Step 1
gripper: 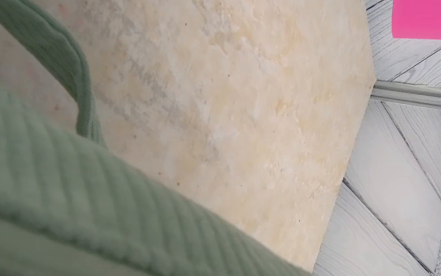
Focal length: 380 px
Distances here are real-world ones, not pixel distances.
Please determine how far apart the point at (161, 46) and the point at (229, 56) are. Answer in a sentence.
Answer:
The direct distance between the point at (161, 46) and the point at (229, 56) works out to 3.5 inches.
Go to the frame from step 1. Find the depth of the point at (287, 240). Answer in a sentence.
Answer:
The distance between the lens and the point at (287, 240) is 21.8 inches.
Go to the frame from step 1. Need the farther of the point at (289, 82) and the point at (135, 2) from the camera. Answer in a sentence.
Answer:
Measured from the camera, the farther of the point at (289, 82) and the point at (135, 2) is the point at (289, 82).
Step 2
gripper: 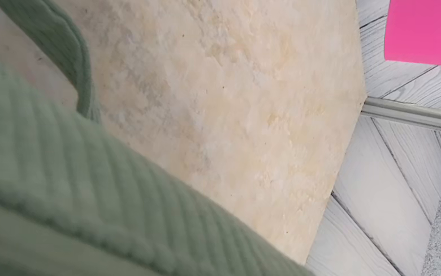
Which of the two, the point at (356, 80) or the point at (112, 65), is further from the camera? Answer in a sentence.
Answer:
Of the point at (356, 80) and the point at (112, 65), the one sitting further away is the point at (356, 80).
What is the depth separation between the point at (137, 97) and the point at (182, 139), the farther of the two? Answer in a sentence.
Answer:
From the camera, the point at (182, 139) is more distant than the point at (137, 97) by 2.0 inches.
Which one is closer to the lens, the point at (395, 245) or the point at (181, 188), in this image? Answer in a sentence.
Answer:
Between the point at (395, 245) and the point at (181, 188), the one more in the foreground is the point at (181, 188).
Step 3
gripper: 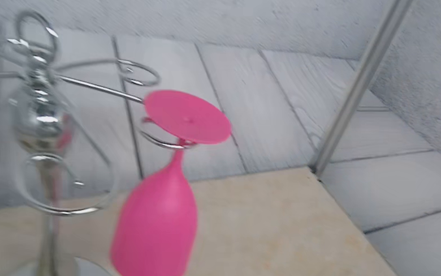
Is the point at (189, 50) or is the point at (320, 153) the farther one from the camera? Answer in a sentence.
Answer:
Depth comparison of the point at (189, 50) and the point at (320, 153): the farther is the point at (320, 153).
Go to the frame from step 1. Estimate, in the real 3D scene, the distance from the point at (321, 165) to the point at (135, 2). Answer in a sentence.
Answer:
The real-world distance between the point at (321, 165) and the point at (135, 2) is approximately 17.4 inches.
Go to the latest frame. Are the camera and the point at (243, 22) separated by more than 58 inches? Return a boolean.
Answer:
false
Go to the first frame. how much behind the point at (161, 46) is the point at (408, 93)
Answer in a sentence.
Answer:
Compared with the point at (161, 46), the point at (408, 93) is farther from the lens by 17.7 inches.
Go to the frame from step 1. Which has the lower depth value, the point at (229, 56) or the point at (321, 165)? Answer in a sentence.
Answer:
Looking at the point at (229, 56) and the point at (321, 165), what sits nearer the lens is the point at (229, 56).
